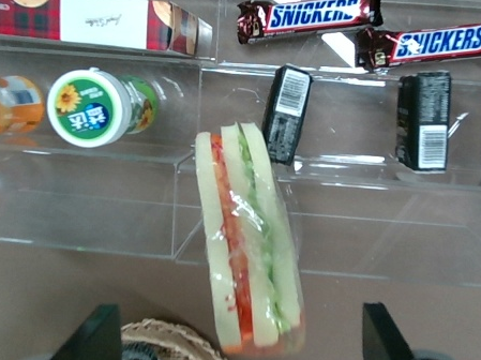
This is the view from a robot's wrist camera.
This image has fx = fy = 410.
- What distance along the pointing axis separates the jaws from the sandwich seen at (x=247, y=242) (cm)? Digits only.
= 8.9
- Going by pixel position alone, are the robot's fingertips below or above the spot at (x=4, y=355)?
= above
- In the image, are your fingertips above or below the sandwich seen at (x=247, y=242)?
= below
